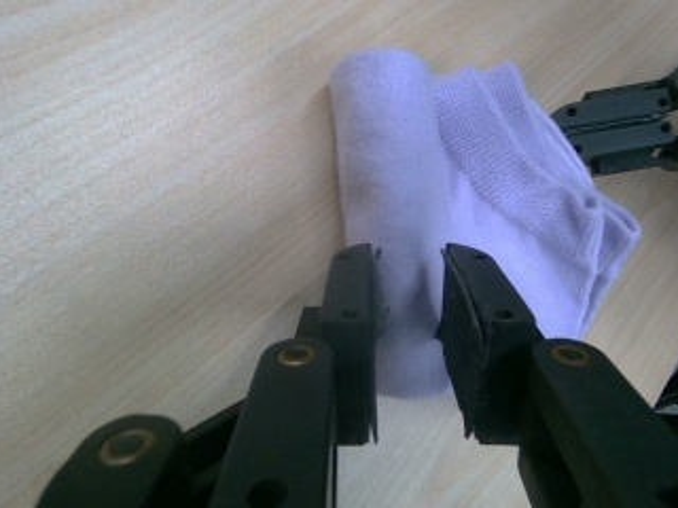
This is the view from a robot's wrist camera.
**Depth comparison between the cloth @ (x=467, y=191) and pixel (x=51, y=401): which is farther?**
the cloth @ (x=467, y=191)

**How much distance separates the camera from pixel (x=248, y=265)?**
4.6 inches

**What depth does the camera see pixel (x=424, y=358) at?**
4.0 inches

**distance from the cloth @ (x=467, y=191) to pixel (x=229, y=322)?**
2.8 inches

**i need the depth for pixel (x=229, y=322)**
4.5 inches

**whats closer to the camera pixel (x=187, y=130) or pixel (x=407, y=413)**
pixel (x=187, y=130)

